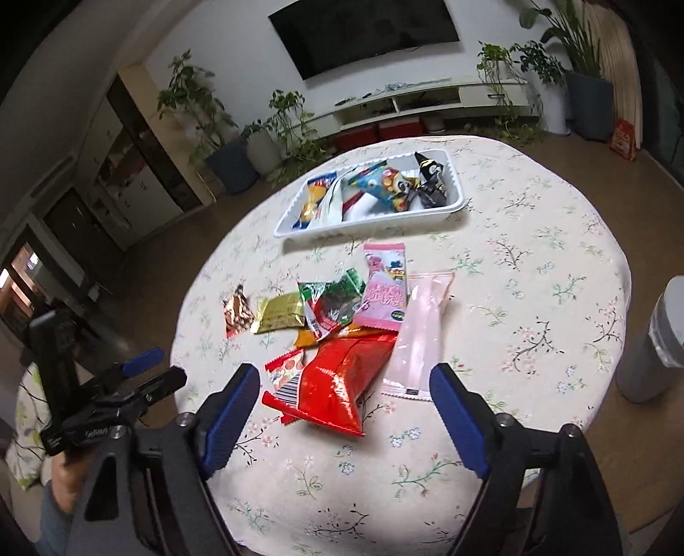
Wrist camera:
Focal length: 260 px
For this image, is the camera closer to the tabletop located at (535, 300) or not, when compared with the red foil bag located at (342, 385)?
No
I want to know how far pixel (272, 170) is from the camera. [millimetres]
~2258mm
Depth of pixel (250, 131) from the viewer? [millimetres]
~1958mm
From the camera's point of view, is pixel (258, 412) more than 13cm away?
Yes
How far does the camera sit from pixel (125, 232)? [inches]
~139.8in
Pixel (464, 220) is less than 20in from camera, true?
Yes
